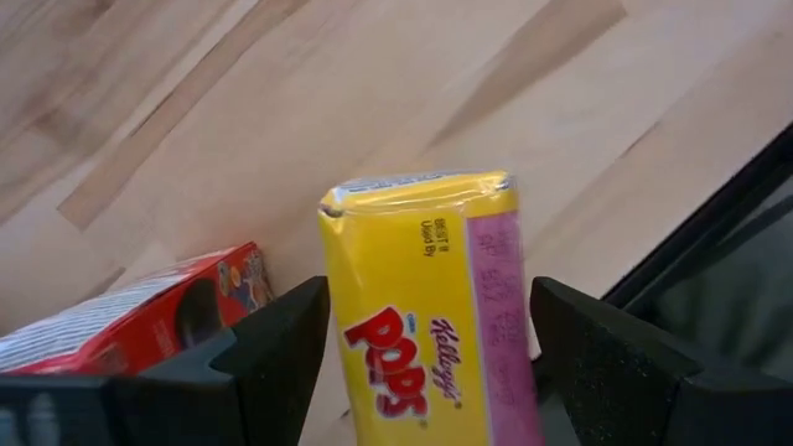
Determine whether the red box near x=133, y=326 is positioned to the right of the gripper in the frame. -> No
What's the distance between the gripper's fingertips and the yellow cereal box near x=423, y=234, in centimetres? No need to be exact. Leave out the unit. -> 3
